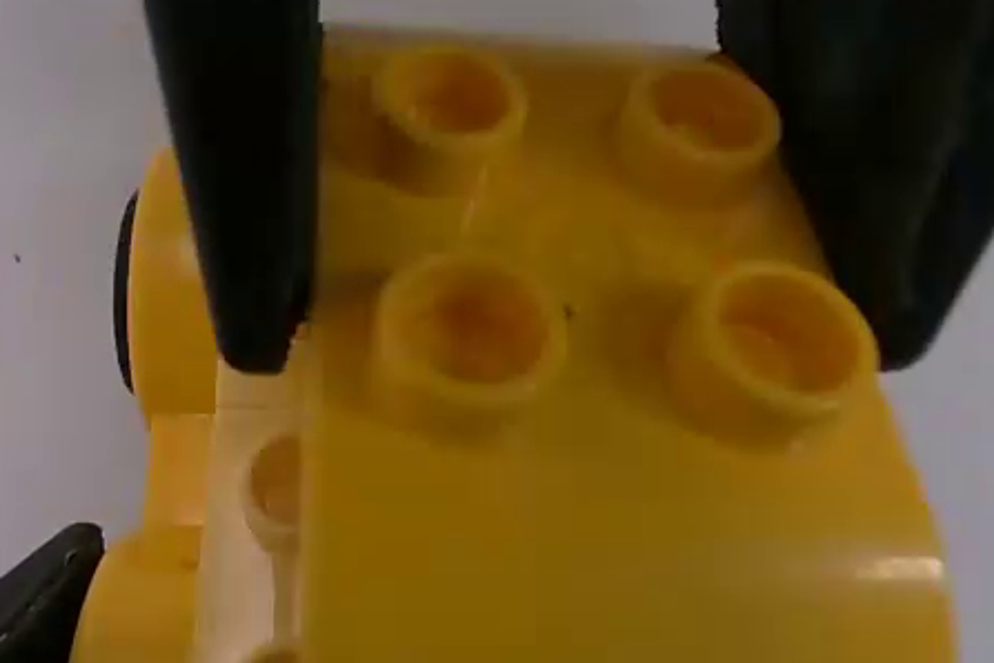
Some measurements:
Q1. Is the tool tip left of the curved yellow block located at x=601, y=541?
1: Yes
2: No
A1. 1

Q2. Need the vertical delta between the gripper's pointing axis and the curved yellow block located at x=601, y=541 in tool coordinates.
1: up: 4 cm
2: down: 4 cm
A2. 1

